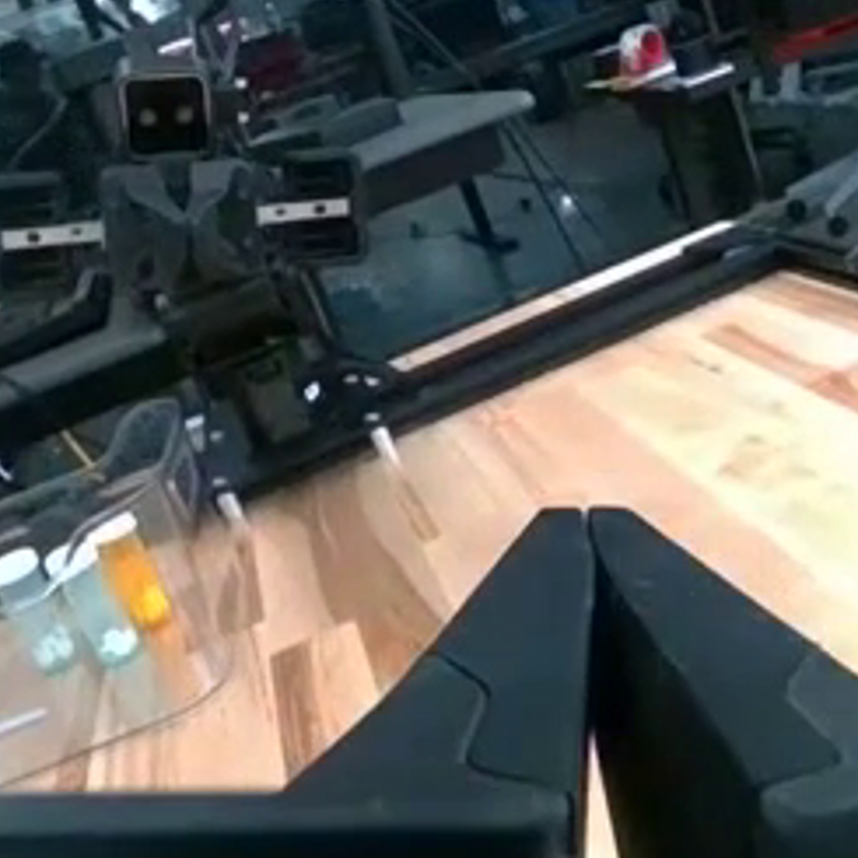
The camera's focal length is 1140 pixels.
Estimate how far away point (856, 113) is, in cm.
392.6
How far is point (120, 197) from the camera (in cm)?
57.6
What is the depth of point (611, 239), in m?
3.885
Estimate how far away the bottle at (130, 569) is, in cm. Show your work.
True span ≈ 6.1 cm
Endpoints: (109, 523), (156, 625)
Span in the image = √((156 - 109)² + (625 - 523)²) = 112 px
Distance = focal length × true span / span in the image = 1140 × 6.1 / 112 = 62.1 cm
